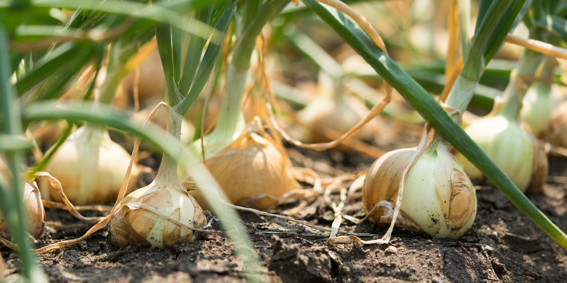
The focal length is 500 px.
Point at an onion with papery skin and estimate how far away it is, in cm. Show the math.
Location: (161, 203)
Opposite edges: (143, 244), (180, 116)
Span in the image = √((180 - 143)² + (244 - 116)²) = 133 px
Physical span ≈ 9.5 cm
Depth = focal length · physical span / span in the image = 500 · 9.5 / 133 = 35.7 cm
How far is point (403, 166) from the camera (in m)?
0.412
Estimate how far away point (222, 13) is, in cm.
38.2
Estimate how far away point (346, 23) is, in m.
0.422
